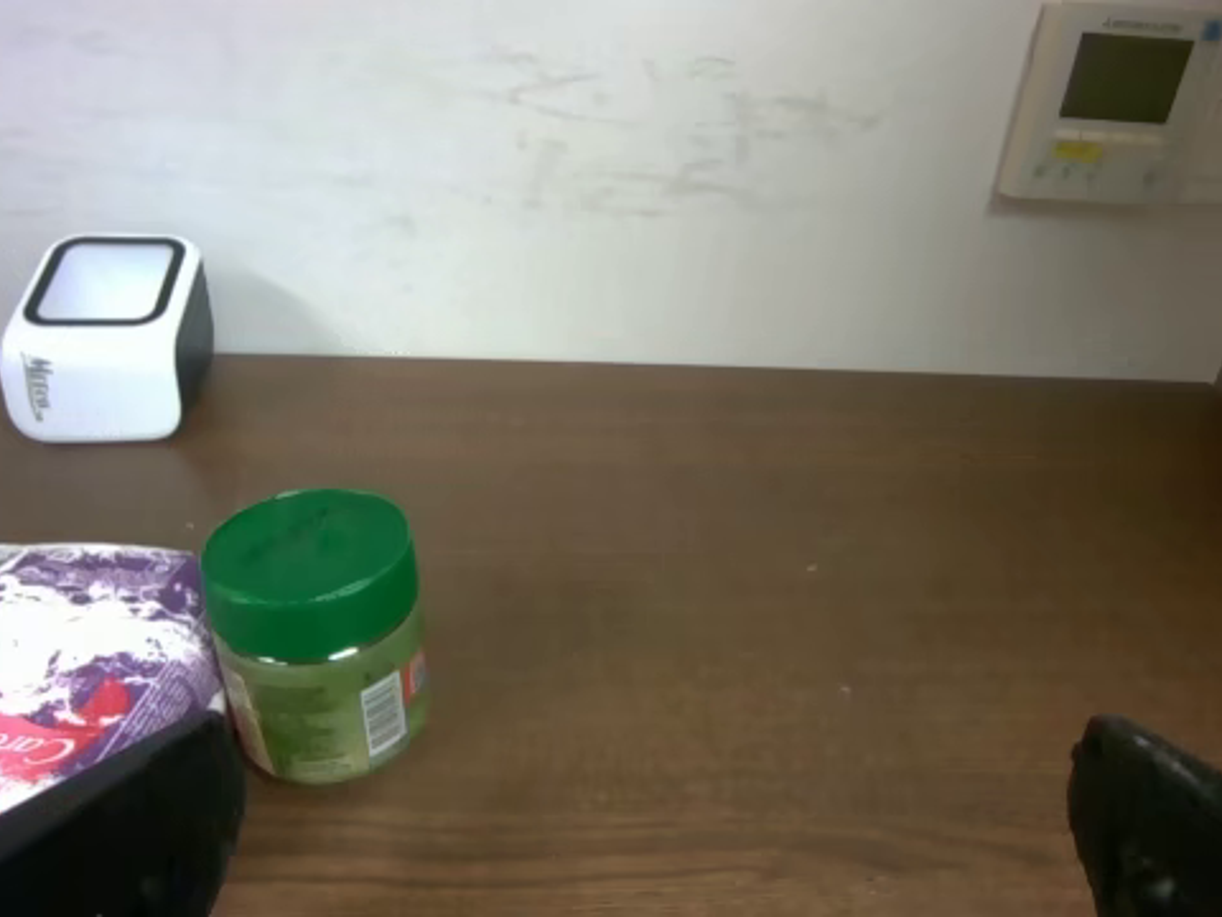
need distance the green-capped jar seen at column 311, row 556 to the purple-and-white packet seen at column 24, row 648
Measure in m. ~0.088 m
Need the green-capped jar's length. Measure in m. ~0.100 m
